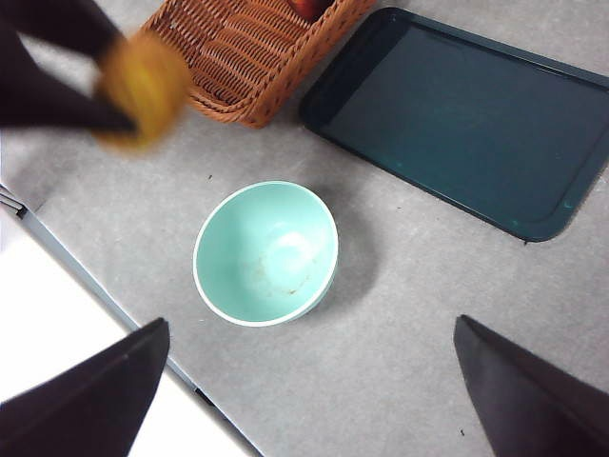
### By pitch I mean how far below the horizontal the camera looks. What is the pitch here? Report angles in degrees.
62 degrees

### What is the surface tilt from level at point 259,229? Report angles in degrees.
51 degrees

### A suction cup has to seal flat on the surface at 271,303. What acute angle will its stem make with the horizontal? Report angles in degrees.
43 degrees

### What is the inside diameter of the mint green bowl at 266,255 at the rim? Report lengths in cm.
11 cm

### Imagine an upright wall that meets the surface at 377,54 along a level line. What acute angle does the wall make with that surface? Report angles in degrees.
90 degrees

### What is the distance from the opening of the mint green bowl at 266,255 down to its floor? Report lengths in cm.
6 cm

